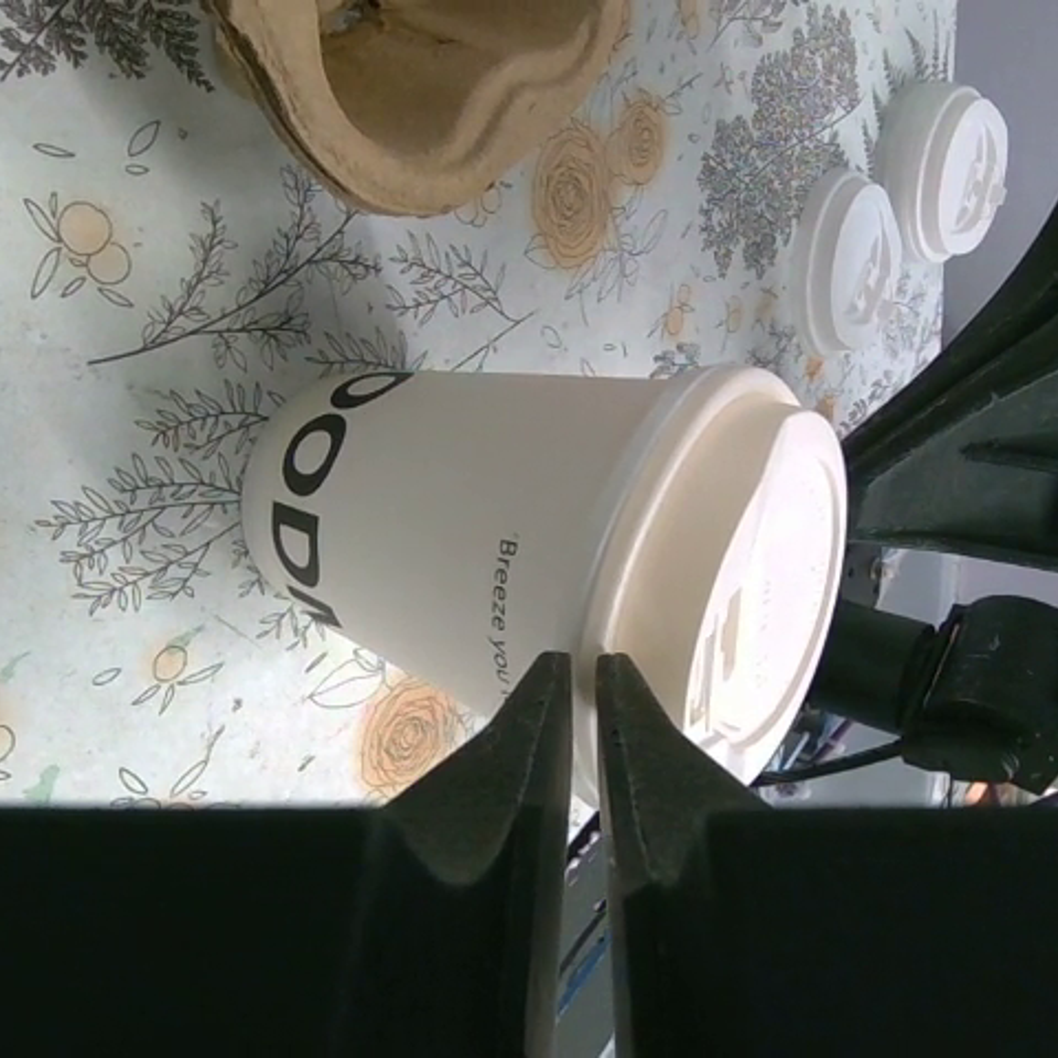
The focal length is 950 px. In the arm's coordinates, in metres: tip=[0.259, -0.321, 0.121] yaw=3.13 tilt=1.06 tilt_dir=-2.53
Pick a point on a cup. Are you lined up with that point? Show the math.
Cup: pixel (501, 519)
Where the gripper would land if it went straight down: (178, 527)
Error right in the picture: about 0.011 m
Error up in the picture: about 0.015 m
Picture right, in the arm's axes = (cos(yaw), sin(yaw)) = (cos(3.13), sin(3.13)) = (-1.000, 0.012)
Picture up, in the arm's axes = (-sin(yaw), cos(yaw)) = (-0.012, -1.000)
Move = error right * picture right + error up * picture up = 0.011 * (-1.000, 0.012) + 0.015 * (-0.012, -1.000) = (-0.011, -0.015) m
New position = tip + move = (0.259, -0.321) + (-0.011, -0.015) = (0.248, -0.336) m
Length of the move = sqrt((-0.011)^2 + (-0.015)^2) = 0.019 m
Lined up (within 0.02 m)? 0.019 < 0.02, so yes
